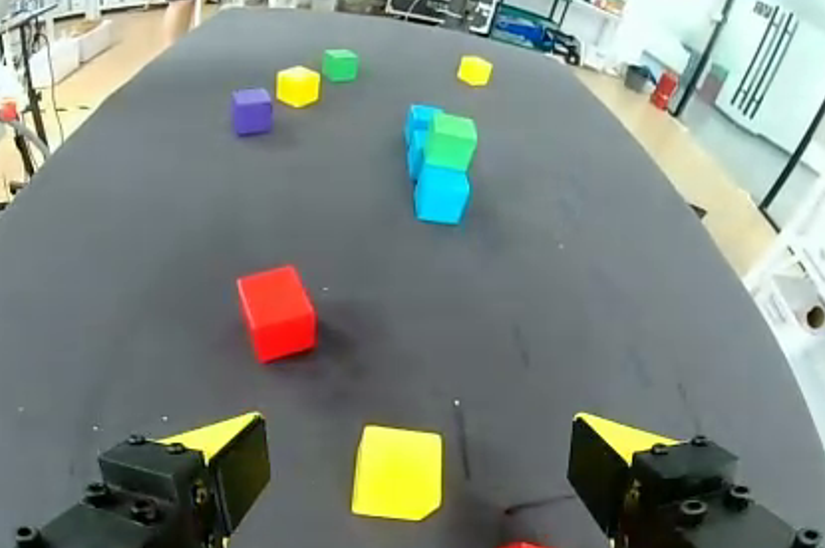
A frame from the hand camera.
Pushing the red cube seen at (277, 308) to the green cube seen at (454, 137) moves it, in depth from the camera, farther
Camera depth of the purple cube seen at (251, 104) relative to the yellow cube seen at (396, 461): farther.
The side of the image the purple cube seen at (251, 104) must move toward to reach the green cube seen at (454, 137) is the right.
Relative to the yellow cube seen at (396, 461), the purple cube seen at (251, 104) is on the left in the image.
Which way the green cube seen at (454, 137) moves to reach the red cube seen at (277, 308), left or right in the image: left.
